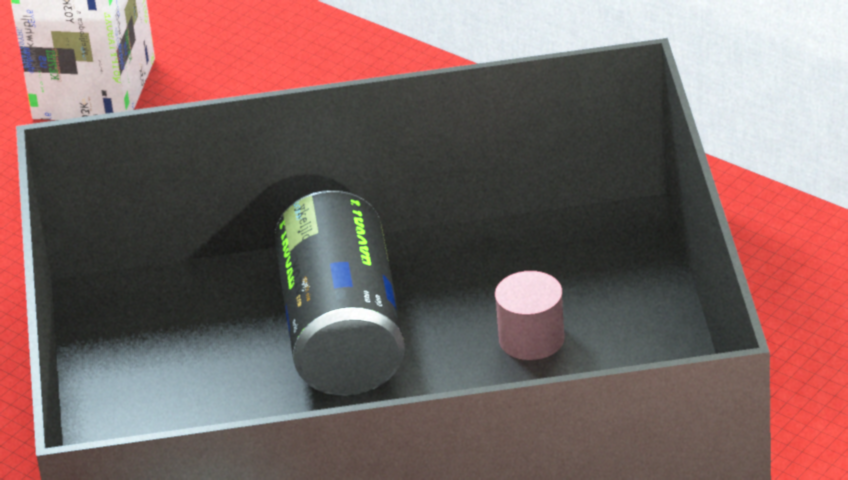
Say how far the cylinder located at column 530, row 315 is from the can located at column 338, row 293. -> roughly 0.4ft
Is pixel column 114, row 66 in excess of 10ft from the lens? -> no
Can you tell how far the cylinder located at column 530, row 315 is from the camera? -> roughly 6.6ft
